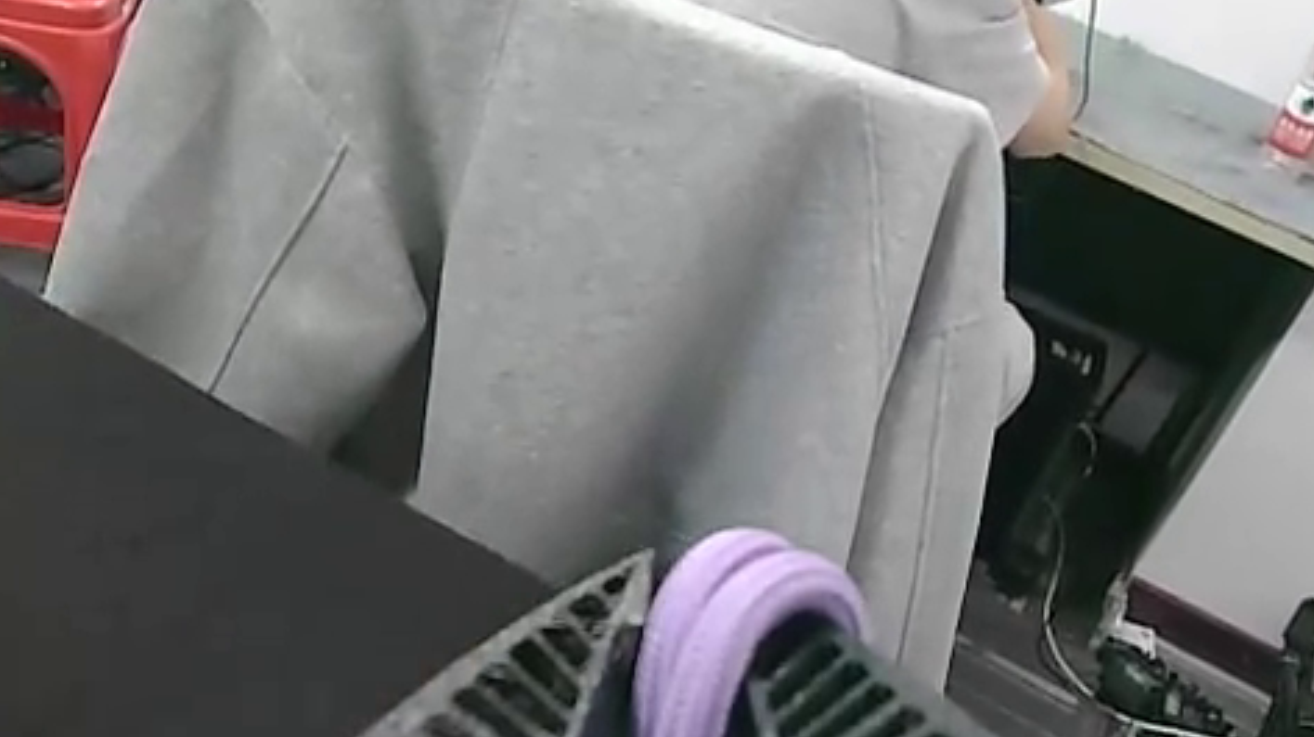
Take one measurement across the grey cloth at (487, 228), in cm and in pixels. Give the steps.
Physical size ≈ 57.7 cm
Edges: (120, 78), (993, 436)
Size in the image = √((993 - 120)² + (436 - 78)²) = 944 px
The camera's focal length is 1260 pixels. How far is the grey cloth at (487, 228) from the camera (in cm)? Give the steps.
Depth = focal length · physical size / size in the image = 1260 · 57.7 / 944 = 77.0 cm
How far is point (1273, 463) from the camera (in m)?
1.911
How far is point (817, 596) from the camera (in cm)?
12.0
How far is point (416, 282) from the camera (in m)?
0.822
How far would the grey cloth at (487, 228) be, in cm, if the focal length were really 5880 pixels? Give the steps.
Depth = focal length · physical size / size in the image = 5880 · 57.7 / 944 = 359.4 cm
